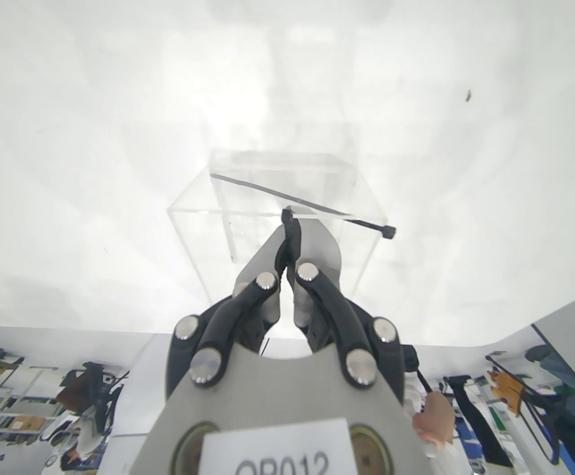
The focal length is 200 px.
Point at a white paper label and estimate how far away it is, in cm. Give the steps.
Position in the image: (318, 447)
Endpoints: (202, 446), (351, 446)
Apparent span = 351 − 202 = 149 px
Real span ≈ 3.3 cm
Distance from the camera = focal length × real span / apparent span = 200 × 3.3 / 149 = 4.4 cm
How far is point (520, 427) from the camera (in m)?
2.004
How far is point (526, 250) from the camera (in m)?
0.147
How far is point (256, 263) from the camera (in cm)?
9.6
